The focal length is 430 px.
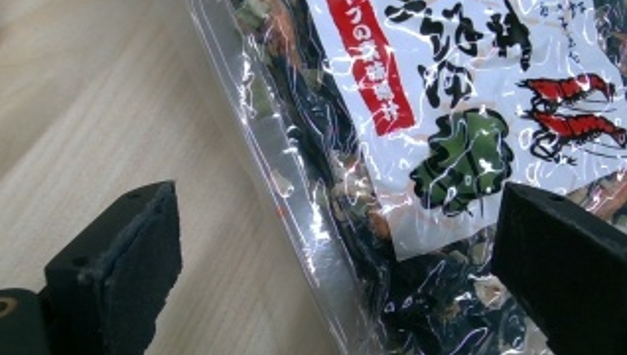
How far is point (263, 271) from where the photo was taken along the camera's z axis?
0.124 metres

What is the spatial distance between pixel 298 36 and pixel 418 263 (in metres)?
0.069

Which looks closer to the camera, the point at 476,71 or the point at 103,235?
the point at 103,235

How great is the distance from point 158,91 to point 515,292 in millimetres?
117

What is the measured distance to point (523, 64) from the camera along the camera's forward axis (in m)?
0.132

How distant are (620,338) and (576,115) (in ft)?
0.292

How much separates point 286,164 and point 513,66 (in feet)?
0.248

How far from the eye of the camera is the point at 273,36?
4.60 inches

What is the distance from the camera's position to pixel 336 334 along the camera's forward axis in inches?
4.55

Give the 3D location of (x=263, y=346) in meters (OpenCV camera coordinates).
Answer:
(-0.014, 0.046, 0.116)

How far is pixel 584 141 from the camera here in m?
0.135

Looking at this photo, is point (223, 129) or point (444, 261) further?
point (223, 129)

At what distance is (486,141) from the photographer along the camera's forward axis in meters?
0.124

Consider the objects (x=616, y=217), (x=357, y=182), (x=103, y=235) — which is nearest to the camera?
(x=103, y=235)

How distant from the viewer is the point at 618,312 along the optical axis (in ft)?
0.219

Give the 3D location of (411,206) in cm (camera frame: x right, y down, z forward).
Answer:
(2.6, 0.8, 11.6)

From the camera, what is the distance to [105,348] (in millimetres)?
60

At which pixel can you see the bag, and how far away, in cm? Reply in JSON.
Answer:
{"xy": [462, 91], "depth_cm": 12.4}
